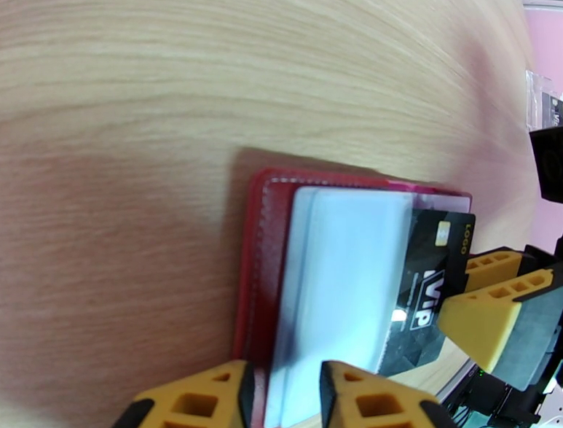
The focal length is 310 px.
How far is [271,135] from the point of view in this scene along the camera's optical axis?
8.3 cm

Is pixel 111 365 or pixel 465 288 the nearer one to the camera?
pixel 111 365

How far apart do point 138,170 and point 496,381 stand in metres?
0.50

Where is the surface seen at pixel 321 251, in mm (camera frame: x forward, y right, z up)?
(89, 12, -11)

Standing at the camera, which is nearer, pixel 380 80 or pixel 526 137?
pixel 380 80

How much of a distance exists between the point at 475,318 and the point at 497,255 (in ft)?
0.21

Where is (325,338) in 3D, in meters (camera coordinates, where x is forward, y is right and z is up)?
(0.099, 0.015, -0.043)

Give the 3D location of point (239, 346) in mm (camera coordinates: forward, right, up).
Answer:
(86, -13, -40)

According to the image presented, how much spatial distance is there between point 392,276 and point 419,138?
6.3 cm

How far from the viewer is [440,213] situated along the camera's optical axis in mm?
121

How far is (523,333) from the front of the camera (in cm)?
9.1

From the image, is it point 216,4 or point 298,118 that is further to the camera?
point 298,118

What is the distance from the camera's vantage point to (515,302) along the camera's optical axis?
9.3 centimetres

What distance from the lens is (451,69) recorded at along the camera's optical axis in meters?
0.14

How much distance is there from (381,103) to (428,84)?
1.69 inches

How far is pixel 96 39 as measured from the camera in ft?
0.17

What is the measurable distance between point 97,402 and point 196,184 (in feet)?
0.24

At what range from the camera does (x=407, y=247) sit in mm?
115

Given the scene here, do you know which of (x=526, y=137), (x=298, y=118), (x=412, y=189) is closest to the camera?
(x=298, y=118)

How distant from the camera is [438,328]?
0.14m

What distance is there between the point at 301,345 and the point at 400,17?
140 mm

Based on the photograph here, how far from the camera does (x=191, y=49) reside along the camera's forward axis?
0.07m

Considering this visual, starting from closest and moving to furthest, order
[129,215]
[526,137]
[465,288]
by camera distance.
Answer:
[129,215]
[465,288]
[526,137]
